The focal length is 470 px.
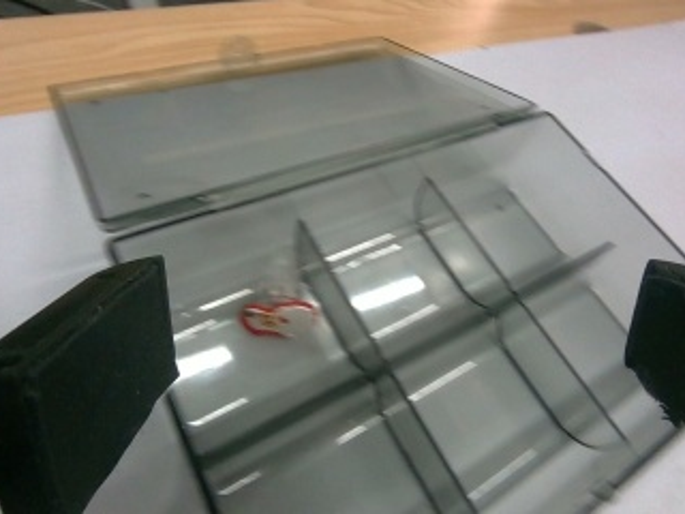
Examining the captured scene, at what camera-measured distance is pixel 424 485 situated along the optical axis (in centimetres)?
15.2

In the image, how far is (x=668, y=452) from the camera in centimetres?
17.7

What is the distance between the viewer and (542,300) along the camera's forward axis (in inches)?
7.94

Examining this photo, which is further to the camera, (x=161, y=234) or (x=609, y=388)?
(x=609, y=388)

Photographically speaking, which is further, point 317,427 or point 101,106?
point 101,106

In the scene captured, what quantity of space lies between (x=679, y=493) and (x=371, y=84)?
0.751 ft

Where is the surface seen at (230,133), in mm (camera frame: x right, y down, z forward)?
(-51, -56, 214)

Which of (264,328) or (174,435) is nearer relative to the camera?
(174,435)

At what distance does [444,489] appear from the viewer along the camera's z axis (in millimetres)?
149

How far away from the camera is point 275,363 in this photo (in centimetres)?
16.2

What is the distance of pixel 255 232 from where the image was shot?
0.175m

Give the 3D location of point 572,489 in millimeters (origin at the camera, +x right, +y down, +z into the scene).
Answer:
(82, 83, 163)

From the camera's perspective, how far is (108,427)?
69 mm

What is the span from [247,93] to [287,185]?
0.348ft

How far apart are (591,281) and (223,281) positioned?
0.165m

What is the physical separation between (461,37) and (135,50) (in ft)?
0.721

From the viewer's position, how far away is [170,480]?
0.141 meters

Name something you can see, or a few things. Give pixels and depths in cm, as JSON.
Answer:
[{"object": "smoky plastic box", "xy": [416, 322], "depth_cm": 18.0}]
